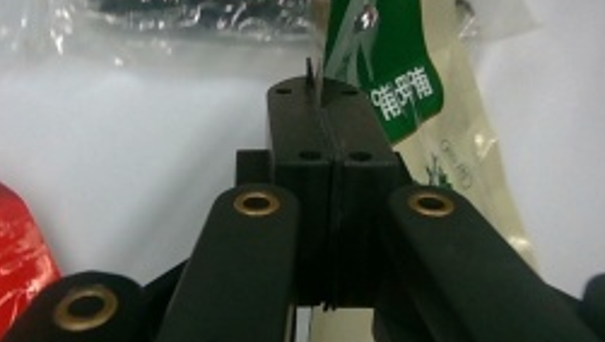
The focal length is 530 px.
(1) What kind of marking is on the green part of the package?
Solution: White printed characters
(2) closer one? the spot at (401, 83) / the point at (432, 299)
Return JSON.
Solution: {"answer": "point at (432, 299)"}
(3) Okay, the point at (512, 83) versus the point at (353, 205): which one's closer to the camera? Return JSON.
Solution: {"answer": "point at (353, 205)"}
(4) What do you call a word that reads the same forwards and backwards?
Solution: A palindrome
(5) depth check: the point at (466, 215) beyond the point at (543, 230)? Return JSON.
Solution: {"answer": false}
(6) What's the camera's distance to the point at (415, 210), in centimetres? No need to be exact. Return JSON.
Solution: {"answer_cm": 8}
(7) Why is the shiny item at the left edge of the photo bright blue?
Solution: The shiny item at the left edge is actually red, not blue.
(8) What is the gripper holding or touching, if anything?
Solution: The gripper is pinching the edge of a green and beige plastic package.
